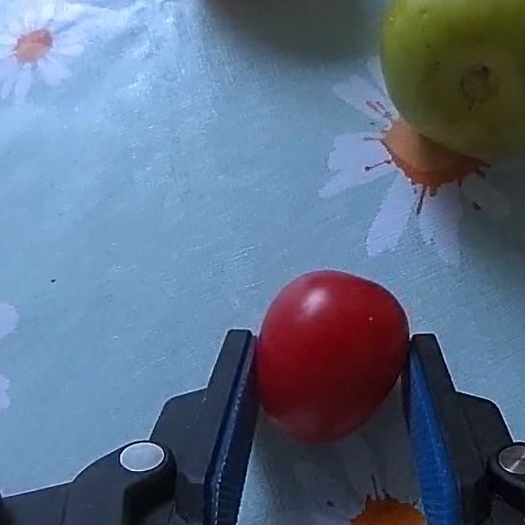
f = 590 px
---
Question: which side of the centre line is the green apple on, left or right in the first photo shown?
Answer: right

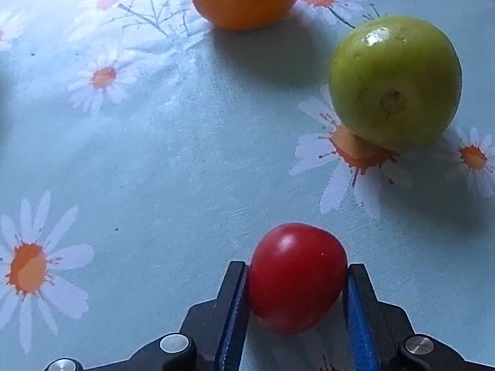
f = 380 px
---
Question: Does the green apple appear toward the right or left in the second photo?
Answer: right

